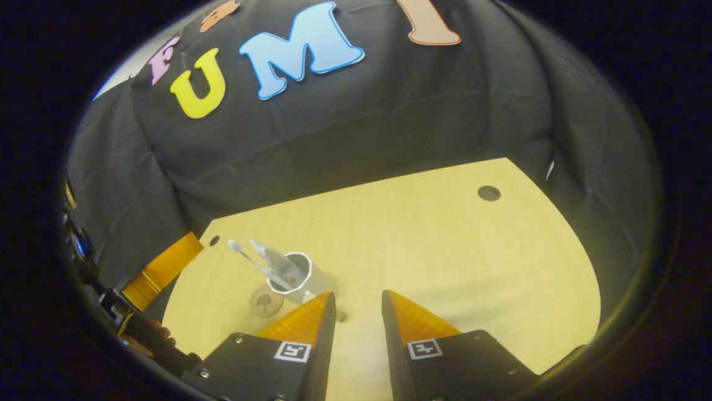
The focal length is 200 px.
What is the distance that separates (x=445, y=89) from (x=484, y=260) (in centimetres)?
45.2

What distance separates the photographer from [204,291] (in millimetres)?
364

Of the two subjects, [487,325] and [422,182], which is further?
[422,182]

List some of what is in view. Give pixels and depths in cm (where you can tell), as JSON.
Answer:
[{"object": "coaster", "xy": [265, 301], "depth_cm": 30.8}, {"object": "toothbrush", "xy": [250, 258]}, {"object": "cup", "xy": [296, 279]}, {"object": "bench", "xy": [430, 242], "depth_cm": 32.7}]

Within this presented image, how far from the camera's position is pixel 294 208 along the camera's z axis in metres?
0.540

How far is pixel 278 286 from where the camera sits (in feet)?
0.793

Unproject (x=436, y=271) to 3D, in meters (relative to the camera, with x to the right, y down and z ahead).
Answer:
(0.126, 0.119, 0.278)

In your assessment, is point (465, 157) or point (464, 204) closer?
point (464, 204)

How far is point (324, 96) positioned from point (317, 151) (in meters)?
0.180

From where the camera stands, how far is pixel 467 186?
0.414 meters

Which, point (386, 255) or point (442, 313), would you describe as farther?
point (386, 255)

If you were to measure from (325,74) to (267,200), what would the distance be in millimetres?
527

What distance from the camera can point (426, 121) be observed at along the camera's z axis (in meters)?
0.471

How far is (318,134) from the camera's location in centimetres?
52.6

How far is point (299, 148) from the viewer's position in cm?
55.9

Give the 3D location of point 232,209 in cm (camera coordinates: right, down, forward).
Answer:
(-54.3, 2.8, 77.4)

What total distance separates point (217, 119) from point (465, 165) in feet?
2.560

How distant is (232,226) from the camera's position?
575mm
